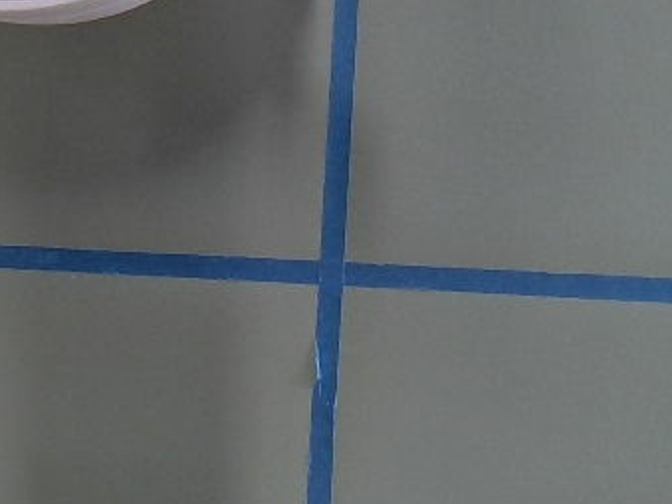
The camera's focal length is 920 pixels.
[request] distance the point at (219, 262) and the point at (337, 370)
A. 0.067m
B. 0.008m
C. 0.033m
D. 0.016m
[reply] A.
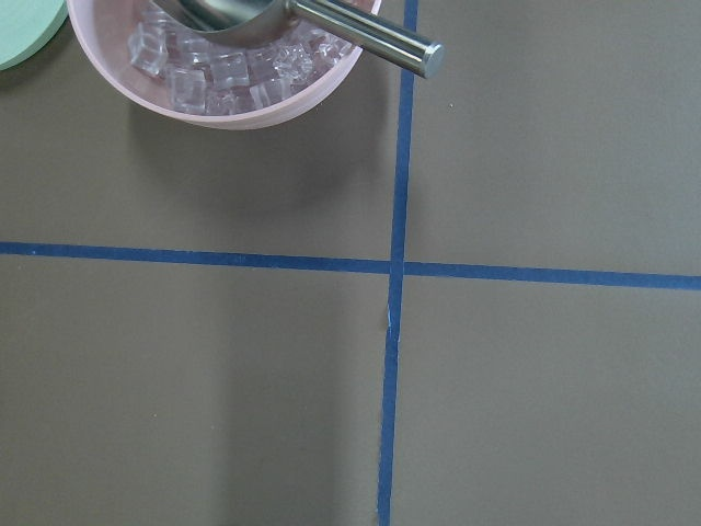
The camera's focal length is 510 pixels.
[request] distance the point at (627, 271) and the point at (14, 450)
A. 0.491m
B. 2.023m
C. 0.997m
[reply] A.
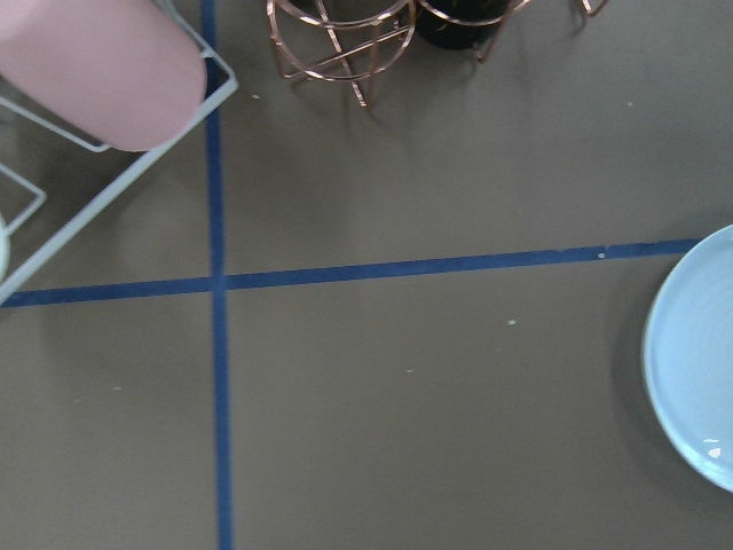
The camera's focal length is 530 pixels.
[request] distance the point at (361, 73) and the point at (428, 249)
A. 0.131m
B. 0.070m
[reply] A.
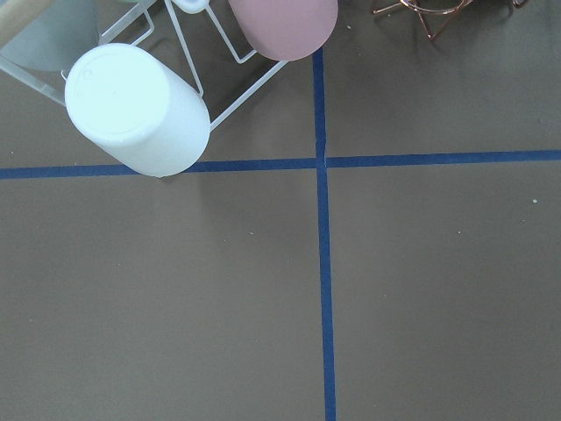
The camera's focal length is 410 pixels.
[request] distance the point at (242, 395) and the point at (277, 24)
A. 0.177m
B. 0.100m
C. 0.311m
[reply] C.
